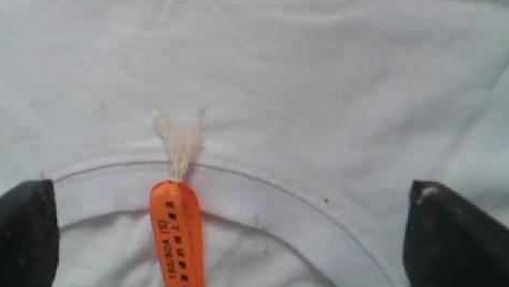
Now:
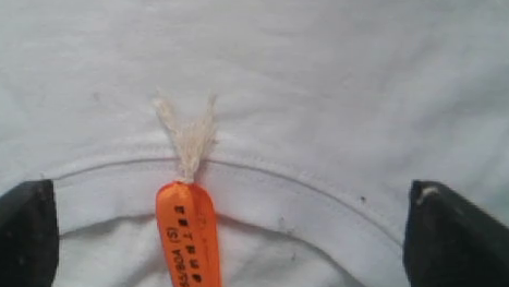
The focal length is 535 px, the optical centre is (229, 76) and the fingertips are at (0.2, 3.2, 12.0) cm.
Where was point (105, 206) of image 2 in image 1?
[106, 201]
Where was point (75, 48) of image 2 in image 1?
[87, 66]
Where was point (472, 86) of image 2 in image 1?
[420, 107]
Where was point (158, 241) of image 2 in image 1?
[150, 233]
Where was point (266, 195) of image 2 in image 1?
[245, 195]
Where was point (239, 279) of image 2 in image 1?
[218, 268]
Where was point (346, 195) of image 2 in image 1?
[312, 197]
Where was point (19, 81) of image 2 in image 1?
[37, 91]
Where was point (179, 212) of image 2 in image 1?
[169, 207]
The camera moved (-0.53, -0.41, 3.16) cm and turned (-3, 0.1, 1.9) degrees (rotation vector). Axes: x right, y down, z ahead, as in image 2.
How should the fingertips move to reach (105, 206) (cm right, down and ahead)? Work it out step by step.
In image 1: (106, 201)
Lens distortion: small
Corrected for the turn = (106, 201) rotated by (3, -0.1, -1.9) degrees = (110, 176)
Parallax in y = 176 - 206 = -30 px
Pixels from centre = 176 - 76 = 100 px
Depth = (focal length * move down - pixels from centre * move ahead) / parallax = (535 * (-0.41) - 100 * 3.16) / (-30) = (-219.35 - 316) / (-30) = -535.35 / (-30) = 17.8 cm
Right of the camera = (x - centre x) * depth / focal length = (105 - 229) * 17.8 / 535 = -4.1 cm
Down from the camera = (y - centre y) * depth / focal length = (206 - 76) * 17.8 / 535 = 4.3 cm
From the fingertips = (right, down, depth) - fingertips = (-4.1, 4.3, 17.8) - (0.2, 3.2, 12.0) = (-4.3, 1.1, 5.8) cm
Between the fingers? no
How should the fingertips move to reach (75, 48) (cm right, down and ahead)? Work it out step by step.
In image 1: (87, 66)
Lens distortion: small, but the shift is too small to rely on once the turn is undone
Depth: about 17.5 cm
Right of the camera = (x - centre x) * depth / focal length = (75 - 229) * 17.5 / 535 = -5.0 cm
Down from the camera = (y - centre y) * depth / focal length = (48 - 76) * 17.5 / 535 = -0.9 cm
From the fingertips = (right, down, depth) - fingertips = (-5.0, -0.9, 17.5) - (0.2, 3.2, 12.0) = (-5.2, -4.1, 5.5) cm
Between the fingers? no
